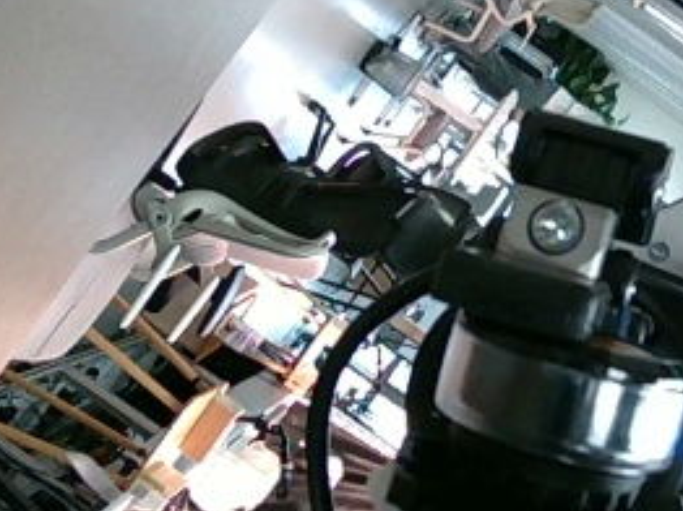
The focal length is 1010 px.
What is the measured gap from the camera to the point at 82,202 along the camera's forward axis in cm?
117.9

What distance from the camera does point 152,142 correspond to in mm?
1235

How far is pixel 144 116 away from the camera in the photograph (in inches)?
45.89

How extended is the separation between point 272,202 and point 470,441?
217.7cm

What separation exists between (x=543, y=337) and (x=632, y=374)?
0.051ft

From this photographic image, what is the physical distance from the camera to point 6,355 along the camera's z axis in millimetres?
1262

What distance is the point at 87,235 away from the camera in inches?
49.08

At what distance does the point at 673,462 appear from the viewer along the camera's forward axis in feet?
0.541

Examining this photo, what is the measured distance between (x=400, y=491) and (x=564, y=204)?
0.057m

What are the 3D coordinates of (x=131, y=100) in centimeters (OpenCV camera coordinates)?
(-21.7, -16.6, 111.6)

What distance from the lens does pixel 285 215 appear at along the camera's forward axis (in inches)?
91.42

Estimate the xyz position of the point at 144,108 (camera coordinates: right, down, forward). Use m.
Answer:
(-0.210, -0.164, 1.155)

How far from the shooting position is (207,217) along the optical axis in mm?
2107

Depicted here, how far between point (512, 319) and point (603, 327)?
2.2cm

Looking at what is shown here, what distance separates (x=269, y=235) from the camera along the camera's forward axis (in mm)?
2182

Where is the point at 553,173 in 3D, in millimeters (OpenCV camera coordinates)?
(39, -15, 183)
